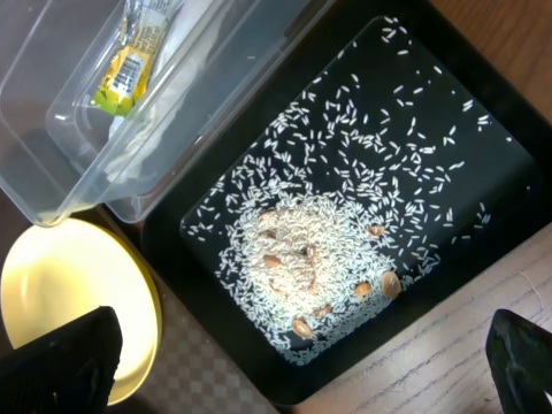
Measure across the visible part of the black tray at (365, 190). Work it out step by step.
Actual size ≈ 29.3 cm
Endpoints: (216, 339), (490, 68)
Apparent size = √((490 - 216)² + (339 - 68)²) = 385 px
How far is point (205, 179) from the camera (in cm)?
31.7
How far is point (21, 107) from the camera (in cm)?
29.0
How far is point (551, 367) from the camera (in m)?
0.070
